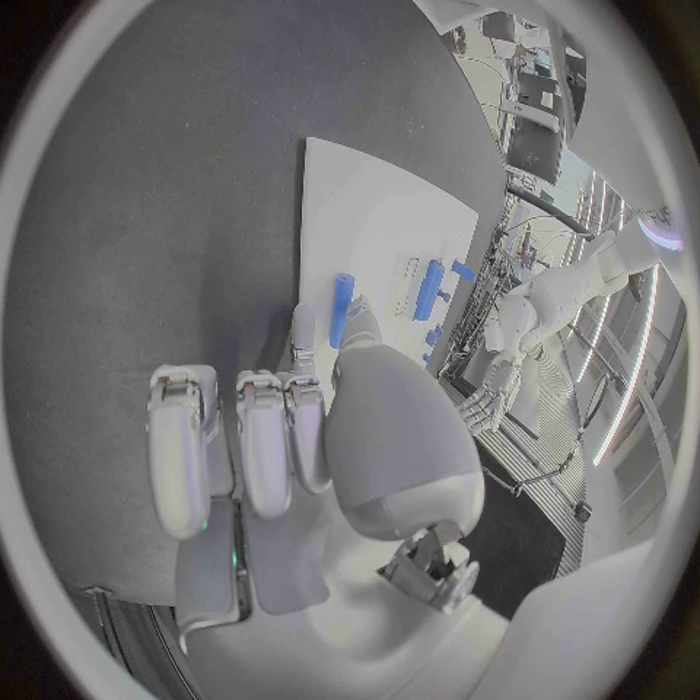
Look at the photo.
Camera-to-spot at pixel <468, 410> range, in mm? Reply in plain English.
That's 419 millimetres.

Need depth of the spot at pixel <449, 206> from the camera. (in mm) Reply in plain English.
Depth: 223 millimetres.

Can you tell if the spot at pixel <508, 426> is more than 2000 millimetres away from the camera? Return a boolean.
False

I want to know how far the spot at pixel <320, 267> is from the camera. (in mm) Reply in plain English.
Estimated at 134 millimetres.

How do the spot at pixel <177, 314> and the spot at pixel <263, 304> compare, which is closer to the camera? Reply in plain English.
Looks like the spot at pixel <177, 314>.

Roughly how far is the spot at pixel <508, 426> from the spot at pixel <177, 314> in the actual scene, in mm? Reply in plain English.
1241 millimetres

